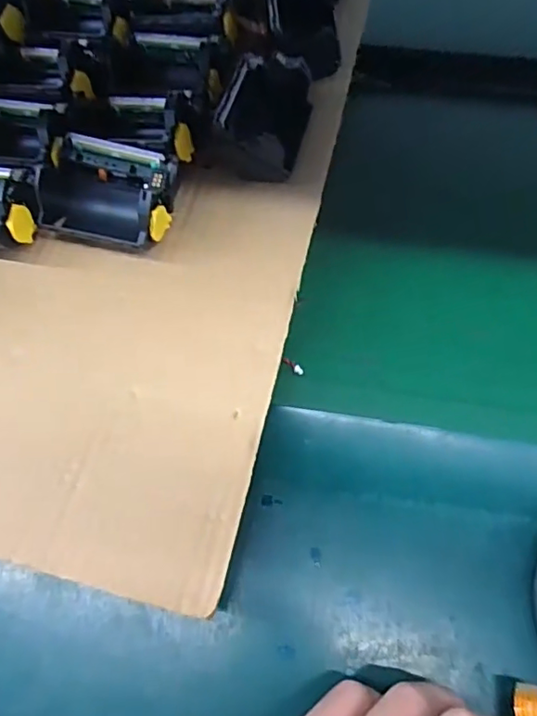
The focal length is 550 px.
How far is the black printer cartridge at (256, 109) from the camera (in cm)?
33.5
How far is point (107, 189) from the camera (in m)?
0.293
